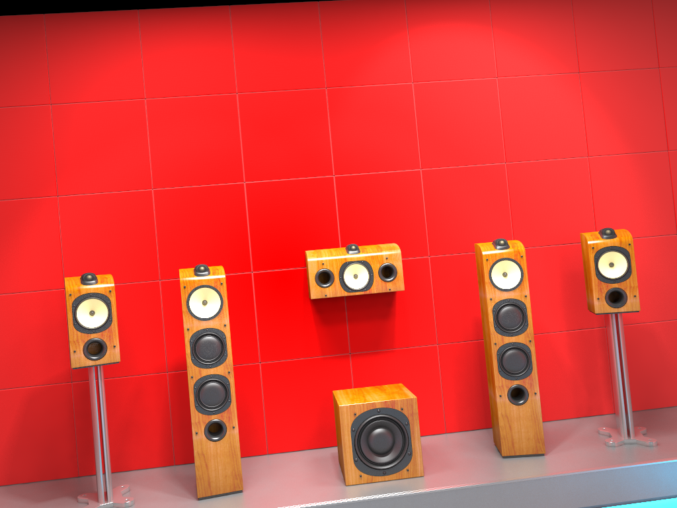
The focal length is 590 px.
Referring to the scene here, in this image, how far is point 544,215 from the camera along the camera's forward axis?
340 centimetres

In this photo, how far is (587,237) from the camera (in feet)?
9.55

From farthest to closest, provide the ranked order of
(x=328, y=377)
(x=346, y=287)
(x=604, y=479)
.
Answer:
1. (x=328, y=377)
2. (x=346, y=287)
3. (x=604, y=479)

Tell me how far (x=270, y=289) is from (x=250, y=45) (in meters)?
1.37

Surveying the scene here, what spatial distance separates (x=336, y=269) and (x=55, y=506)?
172cm

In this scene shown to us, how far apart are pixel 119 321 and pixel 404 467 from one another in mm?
1674

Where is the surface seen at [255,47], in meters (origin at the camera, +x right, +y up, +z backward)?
(-0.46, 1.16, -3.29)

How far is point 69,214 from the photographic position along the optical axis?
3.16m

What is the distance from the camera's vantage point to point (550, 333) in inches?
133

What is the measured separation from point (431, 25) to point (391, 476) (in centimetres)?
245

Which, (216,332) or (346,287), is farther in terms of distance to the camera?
(346,287)

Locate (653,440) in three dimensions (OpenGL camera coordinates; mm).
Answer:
(1507, -891, -2805)

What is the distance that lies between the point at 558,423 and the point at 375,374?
1074mm

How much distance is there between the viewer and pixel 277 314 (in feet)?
10.6

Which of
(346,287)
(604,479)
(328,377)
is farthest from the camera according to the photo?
(328,377)

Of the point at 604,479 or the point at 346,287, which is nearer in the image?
the point at 604,479

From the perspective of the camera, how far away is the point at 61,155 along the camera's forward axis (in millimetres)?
3165

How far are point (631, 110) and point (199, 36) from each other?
8.35 feet

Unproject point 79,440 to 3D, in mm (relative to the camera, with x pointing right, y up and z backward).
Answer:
(-1379, -989, -3115)

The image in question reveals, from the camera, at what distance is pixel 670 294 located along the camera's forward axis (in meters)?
3.45

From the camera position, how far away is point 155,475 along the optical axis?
3024 millimetres

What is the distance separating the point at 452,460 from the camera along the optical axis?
2849 millimetres

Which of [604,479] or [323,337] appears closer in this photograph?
[604,479]
